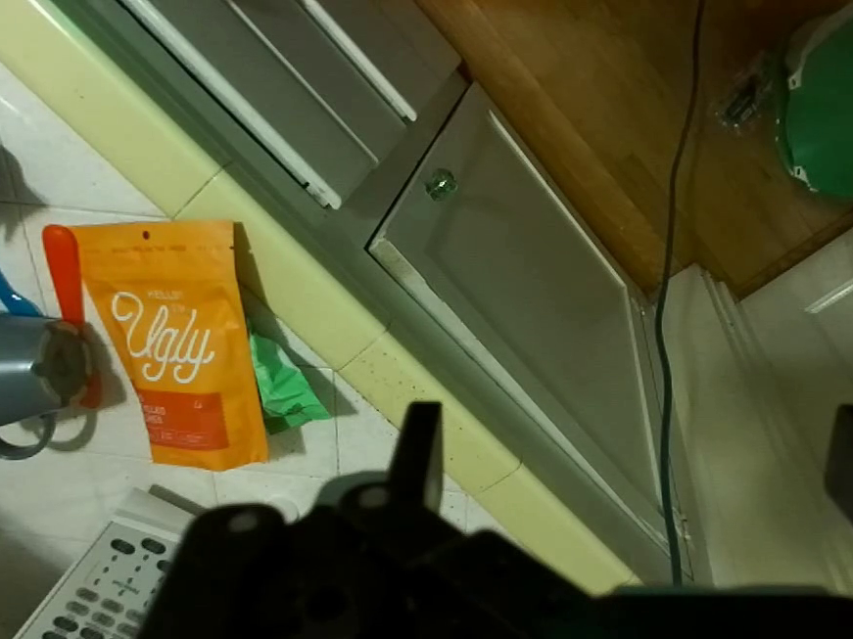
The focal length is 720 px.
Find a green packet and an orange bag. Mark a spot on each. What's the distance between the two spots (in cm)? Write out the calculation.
Green packet: pixel (285, 387), depth ~ 50.6 cm
Orange bag: pixel (177, 343), depth ~ 50.0 cm
Gap across the image ~ 7.9 cm
Depth gap = 50.6 - 50.0 = 0.6 cm
Distance = sqrt(gap across the image**2 + depth gap**2) = sqrt(7.9**2 + 0.6**2) = 7.9 cm
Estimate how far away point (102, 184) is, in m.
0.481
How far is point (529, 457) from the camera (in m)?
0.581
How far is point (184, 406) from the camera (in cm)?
50.9
